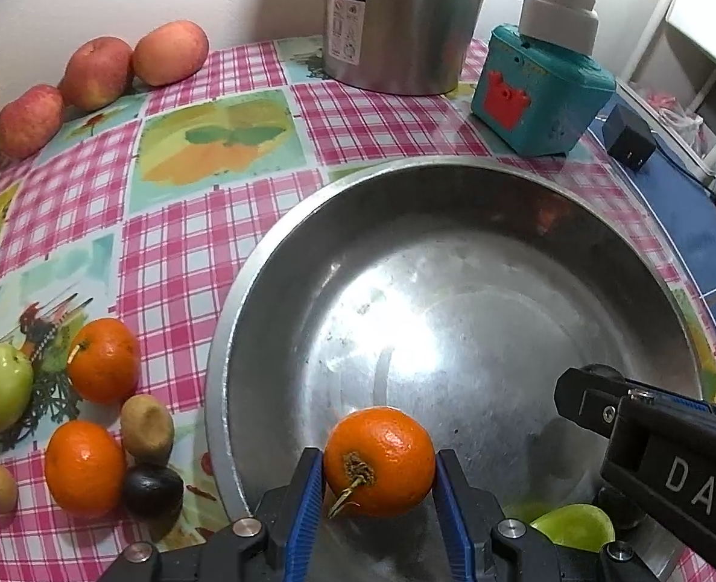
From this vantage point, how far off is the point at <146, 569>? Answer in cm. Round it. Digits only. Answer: 5
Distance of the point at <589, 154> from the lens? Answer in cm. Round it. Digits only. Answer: 27
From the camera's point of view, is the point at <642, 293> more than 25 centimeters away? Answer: No.
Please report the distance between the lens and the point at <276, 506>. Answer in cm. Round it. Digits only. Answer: 8
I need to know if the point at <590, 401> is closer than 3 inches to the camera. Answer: No.
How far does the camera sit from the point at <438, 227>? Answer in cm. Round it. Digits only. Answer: 19
